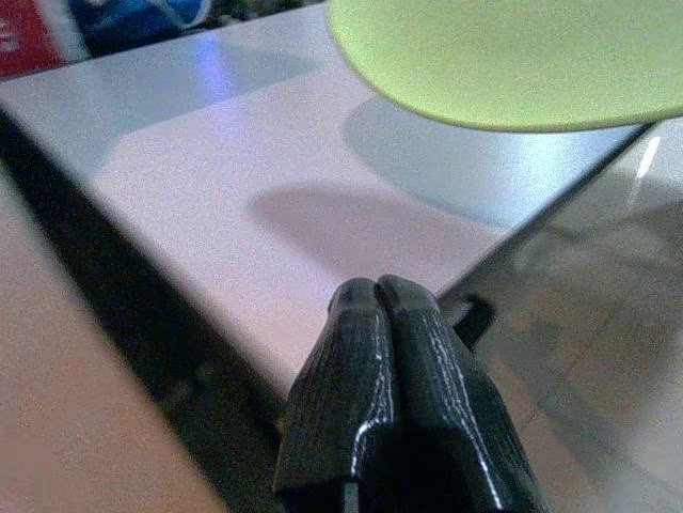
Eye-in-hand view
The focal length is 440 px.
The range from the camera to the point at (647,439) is 33 inches.
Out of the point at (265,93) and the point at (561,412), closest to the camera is the point at (265,93).
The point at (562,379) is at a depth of 37 inches.
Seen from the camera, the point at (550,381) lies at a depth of 37 inches.
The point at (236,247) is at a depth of 9 inches.
